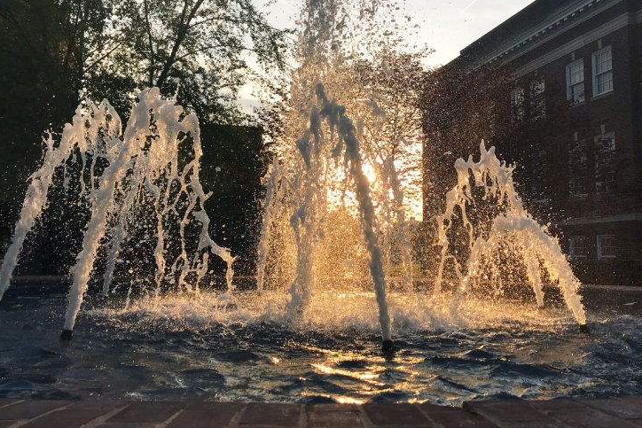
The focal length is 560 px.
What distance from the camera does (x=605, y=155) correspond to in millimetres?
18272

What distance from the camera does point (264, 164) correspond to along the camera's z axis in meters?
23.7

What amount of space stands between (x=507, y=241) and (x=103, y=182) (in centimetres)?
922

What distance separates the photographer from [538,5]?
25.3 metres

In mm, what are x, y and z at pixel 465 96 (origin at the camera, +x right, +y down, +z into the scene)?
(5805, -4723, 22068)

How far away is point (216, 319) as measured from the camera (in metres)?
7.98

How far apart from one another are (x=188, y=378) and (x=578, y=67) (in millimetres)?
23491

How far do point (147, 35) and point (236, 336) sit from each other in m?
17.5

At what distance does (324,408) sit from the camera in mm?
3048

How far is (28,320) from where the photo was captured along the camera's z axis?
817cm

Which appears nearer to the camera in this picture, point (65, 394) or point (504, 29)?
point (65, 394)

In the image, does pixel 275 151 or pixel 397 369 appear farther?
pixel 275 151

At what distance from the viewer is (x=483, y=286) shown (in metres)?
16.1

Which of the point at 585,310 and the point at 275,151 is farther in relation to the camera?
the point at 275,151

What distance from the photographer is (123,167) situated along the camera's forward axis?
22.8ft

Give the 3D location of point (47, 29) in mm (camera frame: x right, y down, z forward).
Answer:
(-9239, -6249, 19384)

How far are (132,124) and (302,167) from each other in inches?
149

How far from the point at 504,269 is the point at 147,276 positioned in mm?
12014

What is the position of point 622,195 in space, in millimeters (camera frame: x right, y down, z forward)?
(10420, -640, 18799)

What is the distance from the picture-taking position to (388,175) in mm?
10145

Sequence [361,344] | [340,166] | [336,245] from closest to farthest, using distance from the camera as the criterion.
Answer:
[361,344] < [340,166] < [336,245]

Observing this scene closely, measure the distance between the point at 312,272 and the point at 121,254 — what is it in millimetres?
12900

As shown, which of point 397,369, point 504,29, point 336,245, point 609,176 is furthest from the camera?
point 504,29
